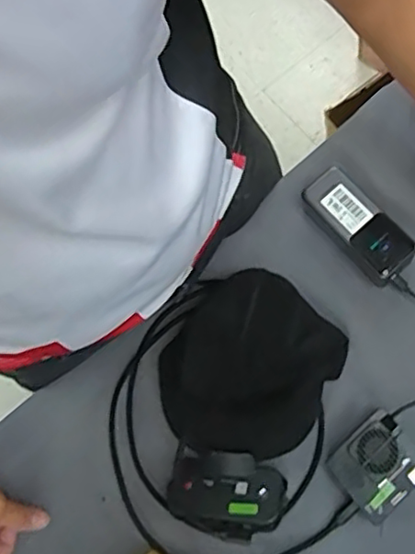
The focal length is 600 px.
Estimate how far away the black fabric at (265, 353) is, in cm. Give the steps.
Opposite edges: (294, 287), (185, 444)
True size ~ 19.3 cm
Size in pixels = sqrt((294 - 185)**2 + (444 - 287)**2) = 191 px
Depth = focal length * true size / size in pixels = 600 * 19.3 / 191 = 60.6 cm
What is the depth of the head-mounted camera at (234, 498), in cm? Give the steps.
Opposite edges: (165, 492), (287, 492)
True size ~ 11.4 cm
Size in pixels = 287 - 165 = 122 px
Depth = focal length * true size / size in pixels = 600 * 11.4 / 122 = 56.1 cm
